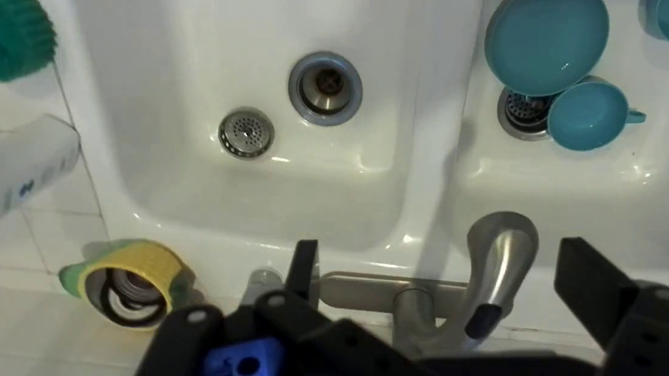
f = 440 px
Let me know the depth of the spot at 514,258.
Answer:
About 31.5 cm
Which is nearer to us in this shot, the spot at 603,344 or the spot at 83,200?
Answer:
The spot at 603,344
Depth of the spot at 108,84 from the viewer?
Answer:
About 55.3 cm
